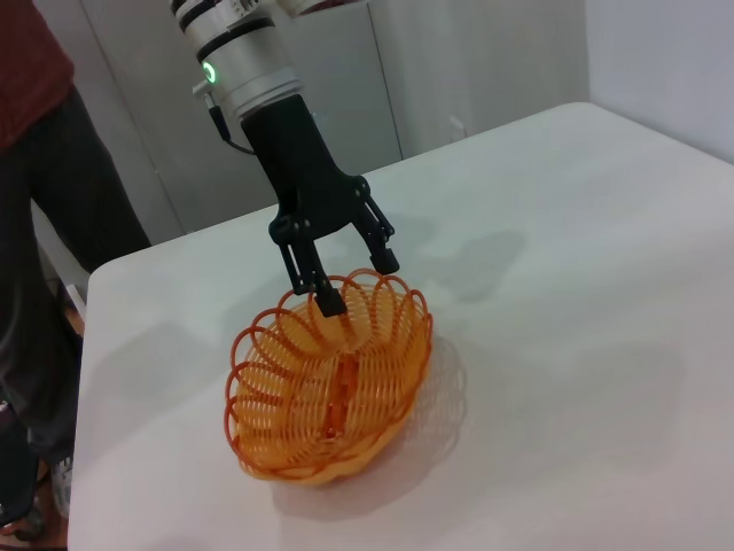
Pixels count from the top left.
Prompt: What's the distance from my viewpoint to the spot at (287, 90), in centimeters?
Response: 43.4

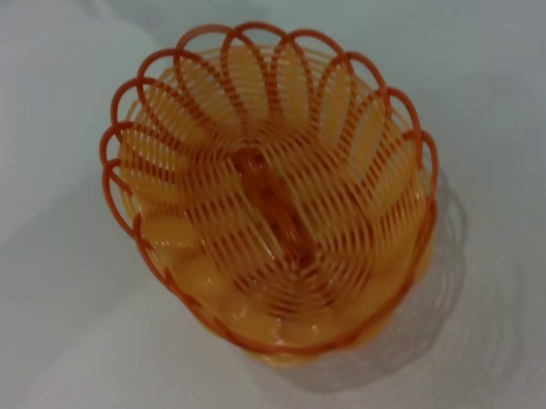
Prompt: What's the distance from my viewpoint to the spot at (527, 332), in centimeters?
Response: 27.6

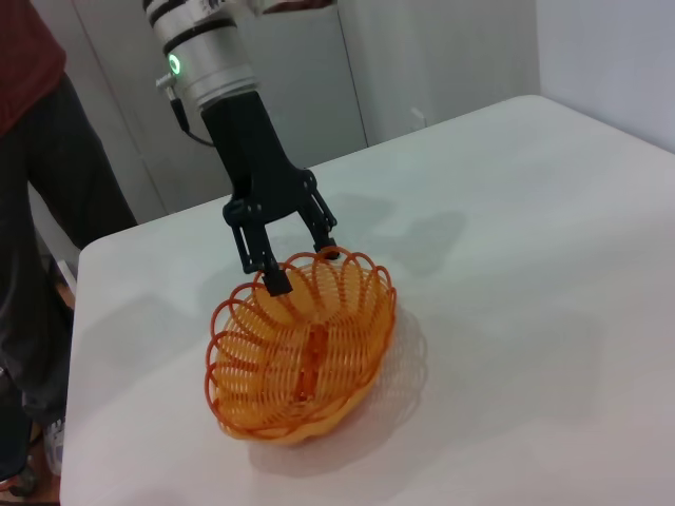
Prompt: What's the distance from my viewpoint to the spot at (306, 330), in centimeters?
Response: 50.2

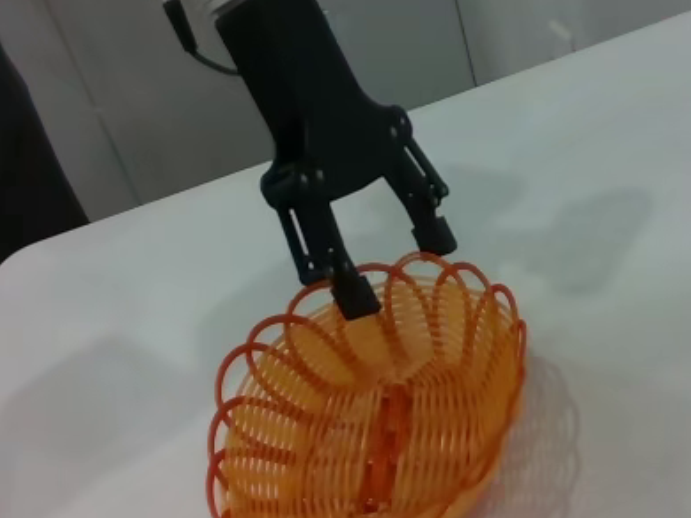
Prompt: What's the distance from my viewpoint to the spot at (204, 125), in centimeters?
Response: 212.5

